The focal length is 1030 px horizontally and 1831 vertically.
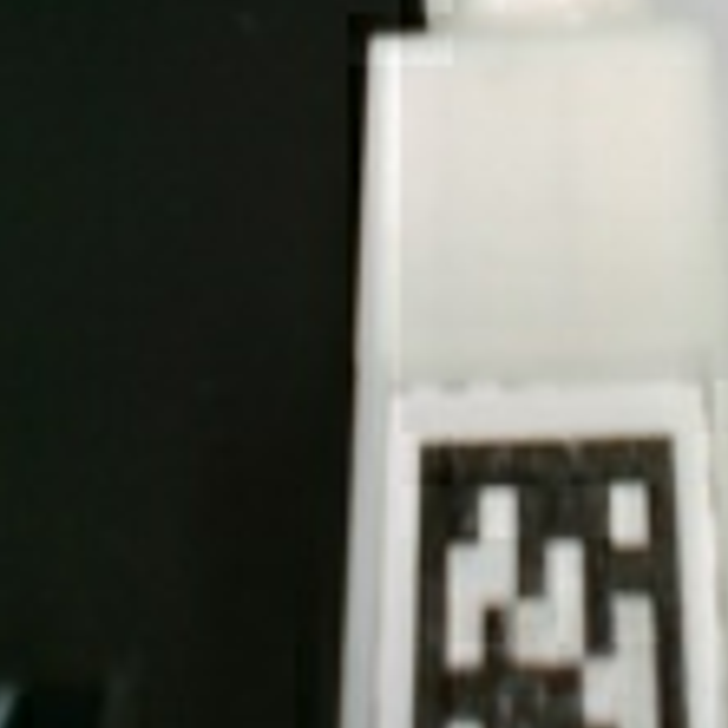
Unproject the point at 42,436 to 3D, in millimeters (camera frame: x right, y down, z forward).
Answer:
(-35, 4, 121)

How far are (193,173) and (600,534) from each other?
6.7 centimetres

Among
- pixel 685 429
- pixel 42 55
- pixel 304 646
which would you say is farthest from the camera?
pixel 42 55

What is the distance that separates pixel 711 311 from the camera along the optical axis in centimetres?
7.9

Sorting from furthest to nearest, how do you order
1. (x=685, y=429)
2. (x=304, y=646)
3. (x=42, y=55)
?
(x=42, y=55) > (x=304, y=646) > (x=685, y=429)

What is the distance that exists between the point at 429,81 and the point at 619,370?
0.023 metres

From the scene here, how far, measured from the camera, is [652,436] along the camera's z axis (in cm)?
7.7

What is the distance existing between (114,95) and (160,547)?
0.036 metres

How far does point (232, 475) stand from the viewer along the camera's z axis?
115mm

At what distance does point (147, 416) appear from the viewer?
0.119 meters

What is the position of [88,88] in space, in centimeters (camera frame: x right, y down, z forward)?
(-3.4, -1.9, 13.3)

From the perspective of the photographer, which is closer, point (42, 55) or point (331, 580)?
point (331, 580)

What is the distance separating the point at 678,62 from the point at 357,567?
0.037 metres

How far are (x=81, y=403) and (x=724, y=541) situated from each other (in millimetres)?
74

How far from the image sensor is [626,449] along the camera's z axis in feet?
0.253

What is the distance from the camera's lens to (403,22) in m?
0.129

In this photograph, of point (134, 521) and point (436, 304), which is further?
point (134, 521)

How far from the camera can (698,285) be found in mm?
80

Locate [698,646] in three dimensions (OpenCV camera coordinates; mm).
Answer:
(24, 11, 72)

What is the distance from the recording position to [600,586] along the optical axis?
0.244ft

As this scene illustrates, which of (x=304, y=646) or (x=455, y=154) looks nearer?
(x=455, y=154)

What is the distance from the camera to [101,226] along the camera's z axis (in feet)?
0.417
